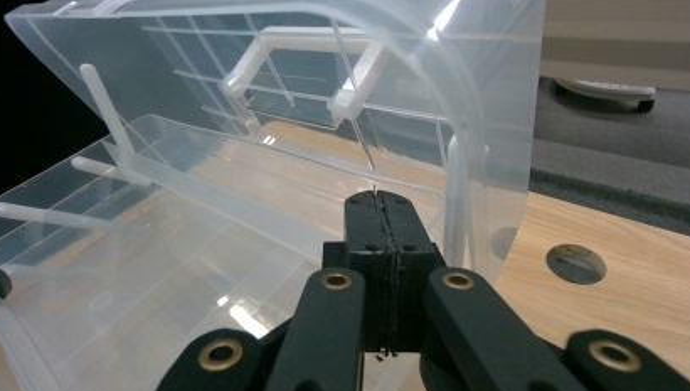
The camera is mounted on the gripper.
Distance of the surface at (687, 139) from the lens? Roughly is fine. Spell it out.
Answer:
one hundred thirty-two centimetres
Checking: how far is the surface at (566, 86) from my camera right now? Roughly is fine. Spell it out.
Answer:
one hundred sixty-three centimetres
which is deeper the surface at (372, 265) or the surface at (573, 321)
Answer:
the surface at (573, 321)
Give the depth of the surface at (591, 294) relative to the camera. Roughly is fine. Spell it out.
Answer:
thirty-two centimetres
Quick sanity check: the surface at (554, 206) more than 20 centimetres out from the camera?
Answer:
yep
Report the depth value at the surface at (573, 250). Roughly is fine. Spell it out.
Answer:
thirty-six centimetres
Estimate the true distance between the surface at (372, 265) and the surface at (554, 206). Roughly is fine. Spell it out.
Answer:
thirty-nine centimetres
Length of the straight line joining the surface at (573, 250) and the surface at (687, 139)? Roughly is fine. Spell it out.
Answer:
one hundred forty-three centimetres
